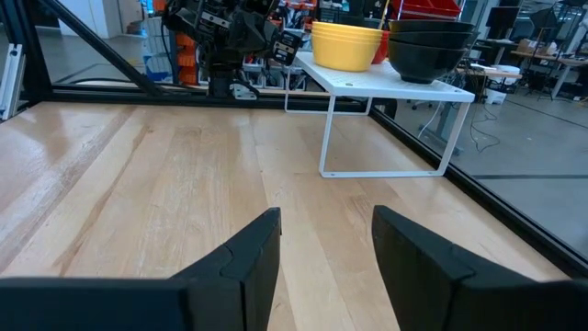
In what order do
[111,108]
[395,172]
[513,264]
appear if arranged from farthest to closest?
[111,108], [395,172], [513,264]

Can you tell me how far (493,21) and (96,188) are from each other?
4.74m

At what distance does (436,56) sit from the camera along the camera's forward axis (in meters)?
0.40

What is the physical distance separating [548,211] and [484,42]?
8.311 feet

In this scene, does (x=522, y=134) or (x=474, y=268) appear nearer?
(x=474, y=268)

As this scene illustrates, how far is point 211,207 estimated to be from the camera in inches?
14.03

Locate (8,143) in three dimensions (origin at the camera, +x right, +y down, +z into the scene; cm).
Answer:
(-43.0, -3.3, 44.2)

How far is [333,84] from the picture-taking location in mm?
395

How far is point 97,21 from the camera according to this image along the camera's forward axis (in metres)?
4.05

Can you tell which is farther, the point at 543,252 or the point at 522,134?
the point at 522,134

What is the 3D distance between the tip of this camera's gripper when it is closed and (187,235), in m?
0.24

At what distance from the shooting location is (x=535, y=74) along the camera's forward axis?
4236 millimetres

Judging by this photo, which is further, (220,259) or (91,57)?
(91,57)

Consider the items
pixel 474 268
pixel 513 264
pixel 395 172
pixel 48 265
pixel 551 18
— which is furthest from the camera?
pixel 551 18

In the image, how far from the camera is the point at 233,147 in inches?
20.04

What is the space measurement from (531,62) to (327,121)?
17.025 feet

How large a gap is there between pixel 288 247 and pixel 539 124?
184.13 inches

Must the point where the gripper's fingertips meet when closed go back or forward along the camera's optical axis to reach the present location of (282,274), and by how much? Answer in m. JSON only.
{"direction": "forward", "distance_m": 0.167}

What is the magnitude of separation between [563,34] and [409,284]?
5.48m

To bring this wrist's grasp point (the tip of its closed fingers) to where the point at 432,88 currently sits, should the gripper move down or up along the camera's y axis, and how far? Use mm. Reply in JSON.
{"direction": "up", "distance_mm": 133}

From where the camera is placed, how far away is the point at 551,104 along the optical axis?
15.440 feet

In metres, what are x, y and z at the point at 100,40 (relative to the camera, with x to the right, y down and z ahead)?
(-0.394, -0.253, 0.595)

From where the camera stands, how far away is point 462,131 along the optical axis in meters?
3.17

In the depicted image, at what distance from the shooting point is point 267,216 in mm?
95

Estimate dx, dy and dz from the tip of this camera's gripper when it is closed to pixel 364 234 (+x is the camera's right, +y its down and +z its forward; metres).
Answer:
(0.068, 0.060, 0.230)

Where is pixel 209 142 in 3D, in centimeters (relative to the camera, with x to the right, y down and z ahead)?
(-14.8, -4.0, 51.5)

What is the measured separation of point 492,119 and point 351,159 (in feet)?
13.29
